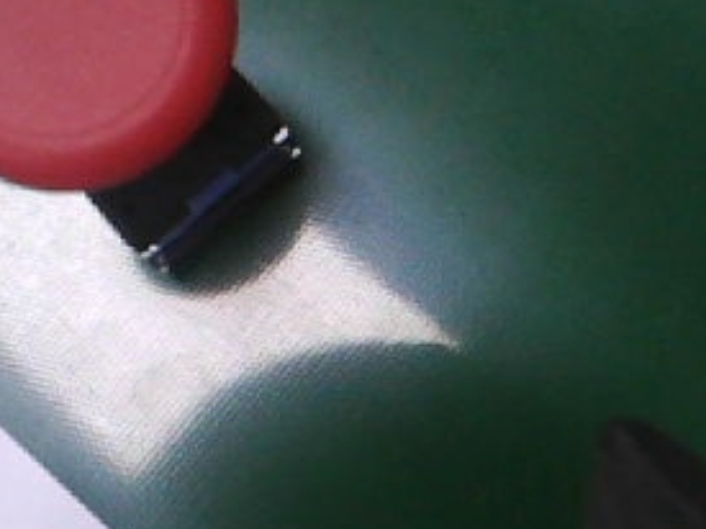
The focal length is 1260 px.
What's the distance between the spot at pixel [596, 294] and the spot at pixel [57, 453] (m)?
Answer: 0.090m
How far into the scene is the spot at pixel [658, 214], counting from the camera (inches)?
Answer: 8.1in
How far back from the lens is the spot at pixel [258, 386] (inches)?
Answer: 8.1in
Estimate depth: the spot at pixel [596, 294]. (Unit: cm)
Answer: 20.5cm
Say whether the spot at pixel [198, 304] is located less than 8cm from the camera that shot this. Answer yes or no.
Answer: no
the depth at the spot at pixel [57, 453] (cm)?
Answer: 20.4cm
